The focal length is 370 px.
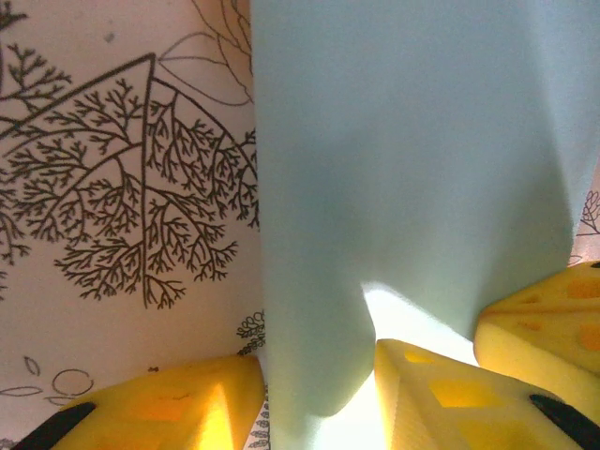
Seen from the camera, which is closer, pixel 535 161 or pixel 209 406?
pixel 209 406

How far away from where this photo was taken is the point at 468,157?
83 mm

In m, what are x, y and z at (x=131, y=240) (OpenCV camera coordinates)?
(-0.033, 0.003, 0.069)

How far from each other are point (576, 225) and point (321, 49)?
0.087 metres

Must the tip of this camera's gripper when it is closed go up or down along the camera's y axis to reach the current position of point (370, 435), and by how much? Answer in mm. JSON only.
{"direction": "down", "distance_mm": 28}

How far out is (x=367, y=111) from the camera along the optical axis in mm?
73

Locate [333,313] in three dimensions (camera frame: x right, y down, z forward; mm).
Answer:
(7, 21, 88)

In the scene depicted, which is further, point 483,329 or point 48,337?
point 483,329

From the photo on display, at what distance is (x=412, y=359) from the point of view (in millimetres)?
80

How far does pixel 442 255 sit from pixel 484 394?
0.034 meters

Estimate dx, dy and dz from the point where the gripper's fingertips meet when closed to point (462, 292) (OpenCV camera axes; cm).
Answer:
(4.1, -1.6, 0.4)

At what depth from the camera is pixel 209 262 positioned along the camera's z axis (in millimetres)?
76

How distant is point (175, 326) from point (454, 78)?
7.9 centimetres

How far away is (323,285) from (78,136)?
0.185ft

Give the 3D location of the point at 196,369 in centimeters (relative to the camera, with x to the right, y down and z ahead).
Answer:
(-2.3, 3.0, 7.7)

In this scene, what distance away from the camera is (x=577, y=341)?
0.080m

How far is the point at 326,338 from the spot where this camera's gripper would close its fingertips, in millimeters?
8

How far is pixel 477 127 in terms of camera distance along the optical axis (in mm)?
81

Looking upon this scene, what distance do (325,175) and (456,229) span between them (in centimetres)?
3.8

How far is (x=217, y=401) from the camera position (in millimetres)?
70

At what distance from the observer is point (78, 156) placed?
62 millimetres

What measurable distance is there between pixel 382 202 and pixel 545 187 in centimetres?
4.6

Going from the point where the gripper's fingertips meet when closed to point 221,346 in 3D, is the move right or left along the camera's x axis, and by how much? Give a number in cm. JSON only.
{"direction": "left", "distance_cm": 2.1}

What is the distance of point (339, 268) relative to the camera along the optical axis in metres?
0.084
